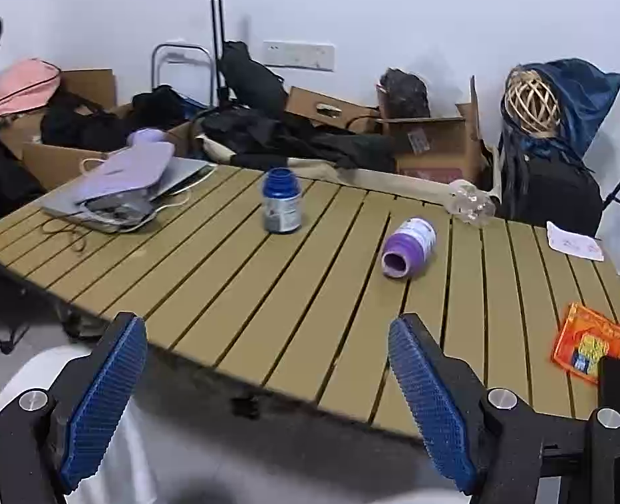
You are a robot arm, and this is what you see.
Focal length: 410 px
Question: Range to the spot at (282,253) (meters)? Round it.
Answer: 0.63

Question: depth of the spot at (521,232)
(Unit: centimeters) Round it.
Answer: 72

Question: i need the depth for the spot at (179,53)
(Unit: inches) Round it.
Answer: 54

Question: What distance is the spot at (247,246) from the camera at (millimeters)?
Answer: 643

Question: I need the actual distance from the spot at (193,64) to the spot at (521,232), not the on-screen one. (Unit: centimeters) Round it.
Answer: 126

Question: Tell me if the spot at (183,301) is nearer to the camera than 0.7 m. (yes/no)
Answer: Yes.

